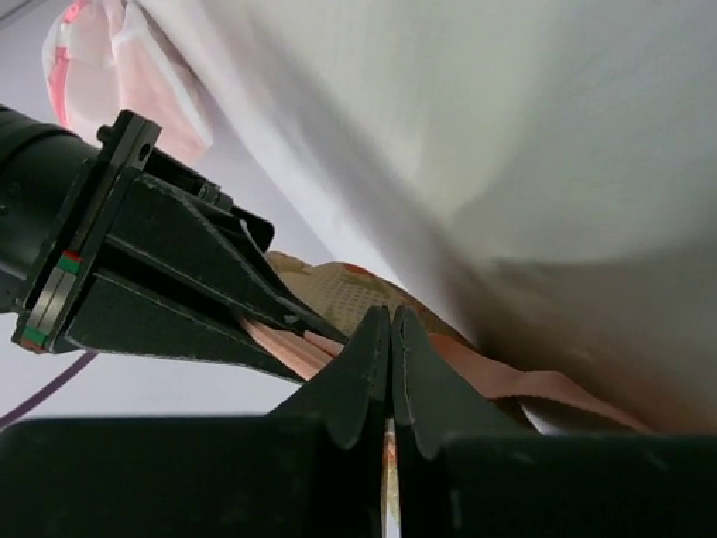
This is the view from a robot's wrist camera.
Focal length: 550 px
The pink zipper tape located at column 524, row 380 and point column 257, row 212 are fifty-eight centimetres apart.
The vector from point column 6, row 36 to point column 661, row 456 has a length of eighty-four centimetres.
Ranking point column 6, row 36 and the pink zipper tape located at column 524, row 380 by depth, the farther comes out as point column 6, row 36.
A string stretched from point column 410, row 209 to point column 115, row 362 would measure fifty-eight centimetres.
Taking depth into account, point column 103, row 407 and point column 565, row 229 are sixty-nine centimetres apart.
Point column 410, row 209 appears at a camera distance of twenty-one centimetres.
